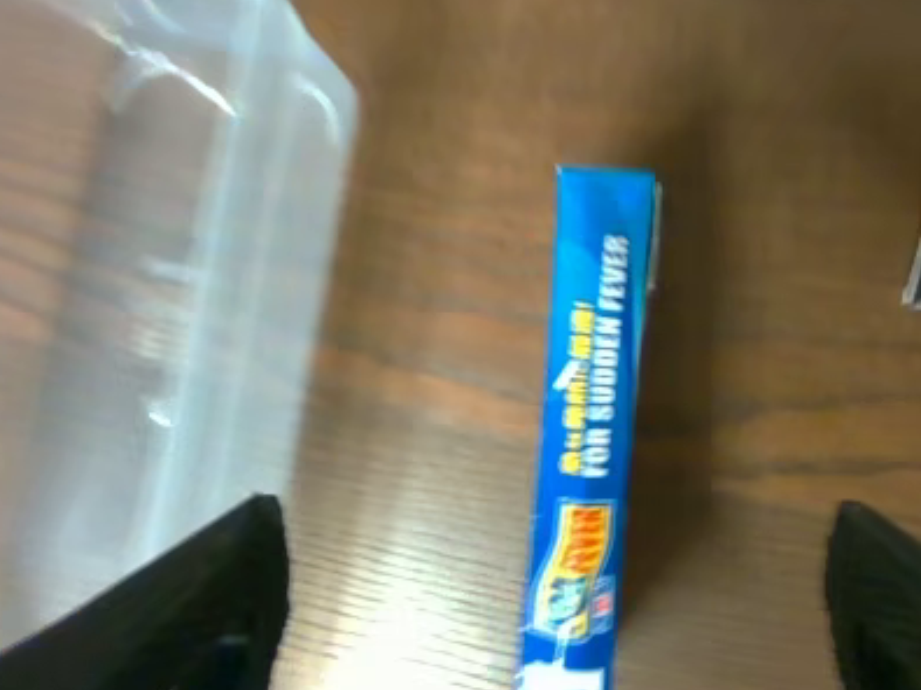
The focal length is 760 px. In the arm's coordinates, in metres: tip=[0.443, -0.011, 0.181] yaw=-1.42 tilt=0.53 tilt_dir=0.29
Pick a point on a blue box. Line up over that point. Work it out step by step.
Blue box: at (605, 199)
Spot straight below the gripper: (586, 463)
Gap right in the picture ≈ 0.005 m
Gap up in the picture ≈ 0.064 m
Picture right, in the arm's axes = (cos(yaw), sin(yaw)) = (cos(-1.42), sin(-1.42)) = (0.150, -0.989)
Picture up, in the arm's axes = (-sin(yaw), cos(yaw)) = (0.989, 0.150)
Move = gap right × picture right + gap up × picture up = 0.005 × (0.150, -0.989) + 0.064 × (0.989, 0.150) = (0.064, 0.005) m
New position = tip + move = (0.443, -0.011) + (0.064, 0.005) = (0.507, -0.006) m
Length of the move = √(0.064² + 0.005²) = 0.064 m
Lined up before moving (within 0.02 m)? 0.064 ≥ 0.02, so no
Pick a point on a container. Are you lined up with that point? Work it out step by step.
Container: at (87, 99)
Spot straight below the gripper: (586, 463)
Gap right in the picture ≈ -0.214 m
Gap up in the picture ≈ 0.132 m
Picture right, in the arm's axes = (cos(yaw), sin(yaw)) = (cos(-1.42), sin(-1.42)) = (0.150, -0.989)
Picture up, in the arm's axes = (-sin(yaw), cos(yaw)) = (0.989, 0.150)
Move = gap right × picture right + gap up × picture up = -0.214 × (0.150, -0.989) + 0.132 × (0.989, 0.150) = (0.098, 0.231) m
New position = tip + move = (0.443, -0.011) + (0.098, 0.231) = (0.541, 0.220) m
Length of the move = √(0.098² + 0.231²) = 0.251 m
Lined up (within 0.02 m)? 0.251 ≥ 0.02, so no
